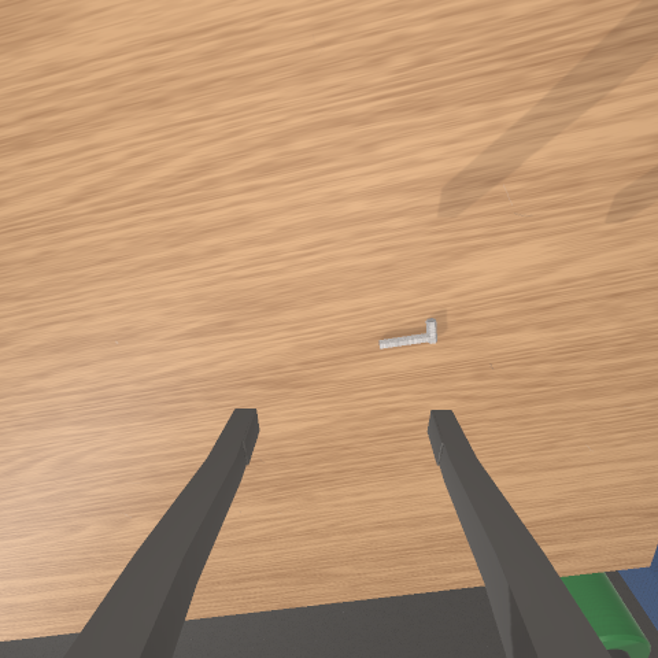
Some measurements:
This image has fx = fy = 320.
Question: How far does the arm still need to advance before the fingertips are even with the hex key?
[a] 0.6 cm
[b] 6.0 cm
[c] 2.8 cm
[d] 1.3 cm
Answer: b

Question: to point at the hex key how must the gripper move in left right and up down
[a] right: 4.1 cm, up: 0.6 cm
[b] left: 4.1 cm, up: 0.6 cm
Answer: a

Question: how far r the fingers from the spot at (29, 191)
[a] 11.4 cm
[b] 18.9 cm
Answer: b

Question: In the hand cam, gripper up or down to aim squarely at the spot at (474, 573)?
[a] up
[b] down
Answer: b

